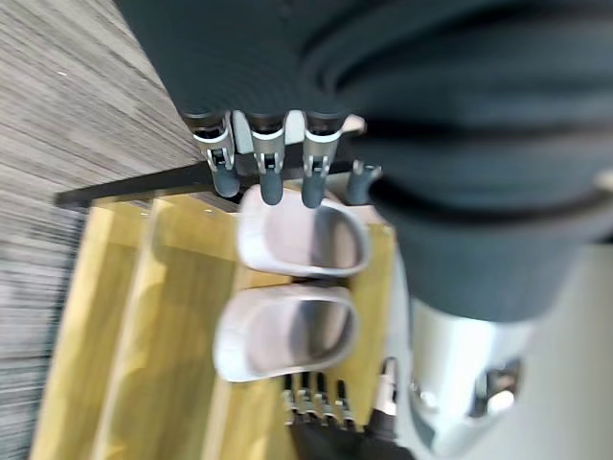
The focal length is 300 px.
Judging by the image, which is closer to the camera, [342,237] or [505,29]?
[505,29]

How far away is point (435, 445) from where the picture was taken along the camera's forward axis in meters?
0.180

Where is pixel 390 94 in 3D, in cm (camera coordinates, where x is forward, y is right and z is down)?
(5.8, 1.5, -3.0)

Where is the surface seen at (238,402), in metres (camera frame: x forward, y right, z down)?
(0.271, -0.068, 0.140)

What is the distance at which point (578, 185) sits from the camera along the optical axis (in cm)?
7.0

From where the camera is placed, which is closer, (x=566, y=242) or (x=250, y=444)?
(x=566, y=242)

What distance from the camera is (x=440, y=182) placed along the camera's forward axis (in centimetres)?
7.0

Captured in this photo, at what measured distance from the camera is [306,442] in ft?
0.890

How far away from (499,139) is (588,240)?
53 millimetres

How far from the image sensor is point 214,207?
1.438 feet

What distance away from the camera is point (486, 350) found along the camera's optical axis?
13.9 centimetres

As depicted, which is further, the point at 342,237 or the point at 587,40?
the point at 342,237

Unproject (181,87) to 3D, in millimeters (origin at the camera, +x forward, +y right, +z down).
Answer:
(71, -32, -38)

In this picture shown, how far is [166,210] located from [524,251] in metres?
0.377

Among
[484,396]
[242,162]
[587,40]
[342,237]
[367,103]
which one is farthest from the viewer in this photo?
[342,237]

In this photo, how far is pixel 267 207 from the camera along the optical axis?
0.243 meters

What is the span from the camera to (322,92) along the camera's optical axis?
0.070 m

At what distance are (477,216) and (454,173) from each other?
0.050 ft

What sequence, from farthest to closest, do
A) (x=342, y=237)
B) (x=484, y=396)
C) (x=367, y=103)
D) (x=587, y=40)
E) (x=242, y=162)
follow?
(x=342, y=237)
(x=242, y=162)
(x=484, y=396)
(x=367, y=103)
(x=587, y=40)

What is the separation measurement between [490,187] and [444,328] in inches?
3.23

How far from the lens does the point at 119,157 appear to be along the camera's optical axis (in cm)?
56.0

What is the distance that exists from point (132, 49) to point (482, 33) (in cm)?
73.0
